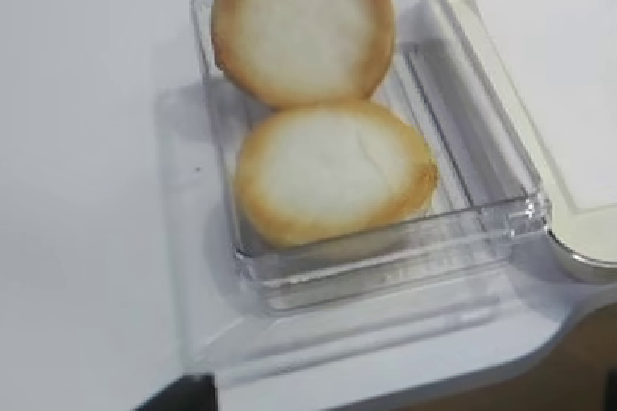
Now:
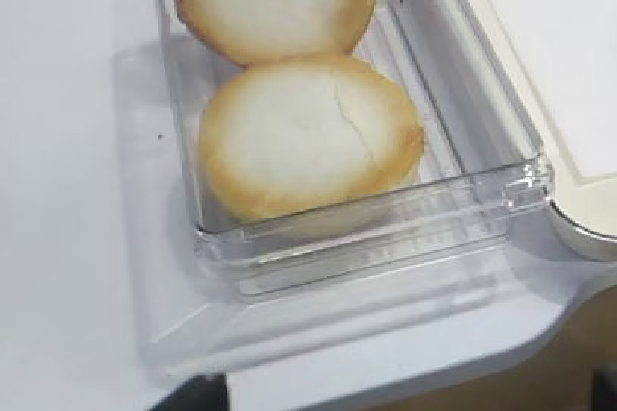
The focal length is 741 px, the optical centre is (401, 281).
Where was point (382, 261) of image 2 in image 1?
[398, 282]
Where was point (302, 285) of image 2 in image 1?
[326, 303]
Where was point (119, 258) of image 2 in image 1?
[163, 277]
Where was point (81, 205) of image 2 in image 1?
[129, 230]
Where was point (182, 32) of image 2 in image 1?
[218, 78]
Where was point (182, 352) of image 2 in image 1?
[220, 361]
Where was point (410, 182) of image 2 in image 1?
[423, 213]
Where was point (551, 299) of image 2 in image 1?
[549, 317]
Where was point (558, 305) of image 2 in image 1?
[556, 322]
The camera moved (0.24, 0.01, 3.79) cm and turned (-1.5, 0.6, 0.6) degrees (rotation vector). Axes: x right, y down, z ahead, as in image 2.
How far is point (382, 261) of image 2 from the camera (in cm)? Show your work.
In image 1: (398, 282)
Lens distortion: small
Corrected for the turn = (398, 282) rotated by (1.5, -0.6, -0.6) degrees = (390, 263)
Shift in x = 390 − 382 = 8 px, too small to triangulate
Estimated depth ≈ 30.7 cm
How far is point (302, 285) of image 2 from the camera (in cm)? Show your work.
In image 1: (326, 303)
Lens distortion: small
Corrected for the turn = (326, 303) rotated by (1.5, -0.6, -0.6) degrees = (318, 284)
Shift in x = 318 − 302 = 16 px
Pixels from centre = 318 − 401 = -83 px
Depth = (focal length × move right − pixels from centre × move ahead) ÷ shift = (741 × 0.24 − (-83) × 3.79) ÷ 16 = (177.84 − (-314.57)) ÷ 16 = 492.41 ÷ 16 = 30.8 cm
